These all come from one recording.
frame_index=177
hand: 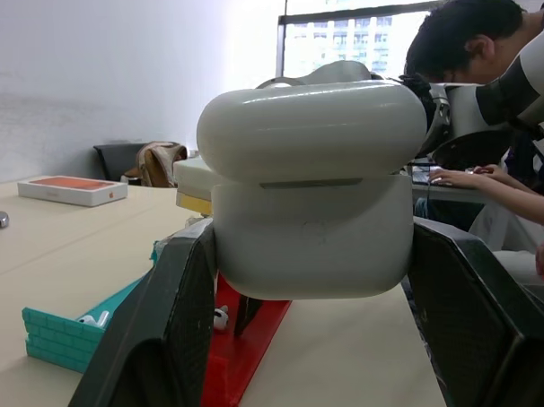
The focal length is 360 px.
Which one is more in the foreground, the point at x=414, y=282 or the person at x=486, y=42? the point at x=414, y=282
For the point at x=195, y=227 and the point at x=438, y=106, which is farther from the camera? the point at x=438, y=106
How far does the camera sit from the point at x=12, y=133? ~84 centimeters
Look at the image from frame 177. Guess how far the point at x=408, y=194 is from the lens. ~9 centimeters
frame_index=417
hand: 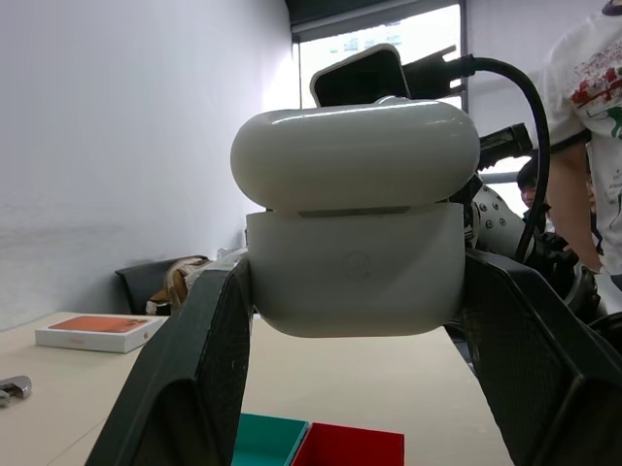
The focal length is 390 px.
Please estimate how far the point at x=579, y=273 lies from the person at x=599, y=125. ~60 centimeters
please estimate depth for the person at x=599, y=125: ~74 centimeters
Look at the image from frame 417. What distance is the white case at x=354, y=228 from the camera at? ~9 centimeters
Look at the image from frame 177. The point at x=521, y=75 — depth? ~30 centimeters
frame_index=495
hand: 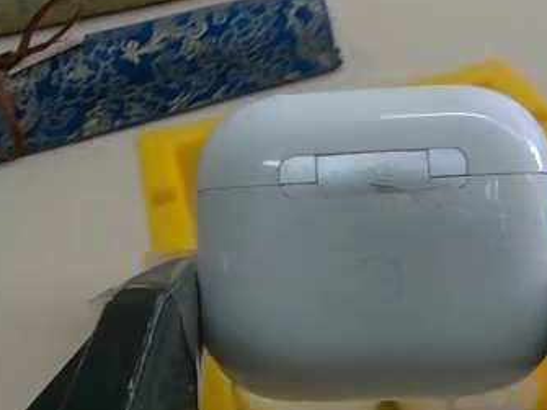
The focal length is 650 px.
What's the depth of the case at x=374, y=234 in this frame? ~9 centimeters
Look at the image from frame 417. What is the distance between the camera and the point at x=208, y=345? ~6 centimeters
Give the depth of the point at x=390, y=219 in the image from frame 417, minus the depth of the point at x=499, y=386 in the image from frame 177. 3 centimeters
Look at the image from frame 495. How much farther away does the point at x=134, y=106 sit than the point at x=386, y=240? ~27 centimeters
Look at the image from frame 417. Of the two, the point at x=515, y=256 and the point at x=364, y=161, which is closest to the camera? the point at x=364, y=161
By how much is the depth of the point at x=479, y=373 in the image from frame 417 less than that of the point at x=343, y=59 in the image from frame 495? 31 centimeters
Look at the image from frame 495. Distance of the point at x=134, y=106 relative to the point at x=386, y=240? ~29 centimeters
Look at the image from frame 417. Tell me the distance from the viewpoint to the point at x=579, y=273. ~32 centimeters
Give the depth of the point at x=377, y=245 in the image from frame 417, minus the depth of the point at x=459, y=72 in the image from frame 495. -13 centimeters
